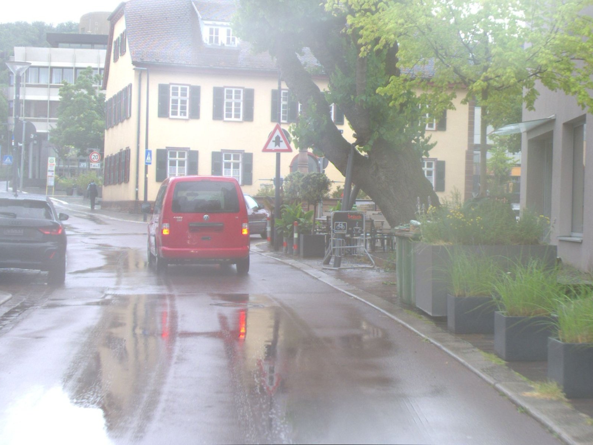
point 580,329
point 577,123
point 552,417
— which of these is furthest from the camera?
point 577,123

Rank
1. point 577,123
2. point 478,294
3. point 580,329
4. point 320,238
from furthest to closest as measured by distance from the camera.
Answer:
point 320,238 → point 577,123 → point 478,294 → point 580,329

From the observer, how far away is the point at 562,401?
915 centimetres

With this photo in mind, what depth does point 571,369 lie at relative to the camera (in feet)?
30.2

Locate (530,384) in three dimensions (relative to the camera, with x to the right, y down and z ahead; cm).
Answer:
(190, 130, 1027)

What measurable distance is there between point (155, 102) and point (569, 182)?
36.2 m

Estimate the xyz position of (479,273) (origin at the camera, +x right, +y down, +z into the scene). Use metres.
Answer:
(2.00, 0.55, 13.81)

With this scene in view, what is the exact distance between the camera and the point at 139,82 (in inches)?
2455

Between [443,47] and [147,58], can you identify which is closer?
[443,47]

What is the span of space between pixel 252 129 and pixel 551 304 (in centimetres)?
5054

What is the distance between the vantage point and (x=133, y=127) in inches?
2527

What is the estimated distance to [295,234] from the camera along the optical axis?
30231 mm

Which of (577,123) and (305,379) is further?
(305,379)

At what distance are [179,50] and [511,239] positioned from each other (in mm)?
47052

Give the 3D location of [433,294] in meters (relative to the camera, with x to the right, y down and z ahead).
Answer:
(1.69, 0.89, 15.66)

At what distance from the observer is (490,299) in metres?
13.6

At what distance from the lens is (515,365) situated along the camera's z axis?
11059mm

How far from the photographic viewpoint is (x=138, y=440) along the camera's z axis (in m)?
7.96

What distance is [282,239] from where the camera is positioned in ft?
108

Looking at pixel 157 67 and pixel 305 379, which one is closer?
pixel 305 379

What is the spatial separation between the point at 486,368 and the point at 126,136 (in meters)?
57.0

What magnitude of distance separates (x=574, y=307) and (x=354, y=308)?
7.86 metres

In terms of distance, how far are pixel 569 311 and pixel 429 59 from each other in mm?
6756
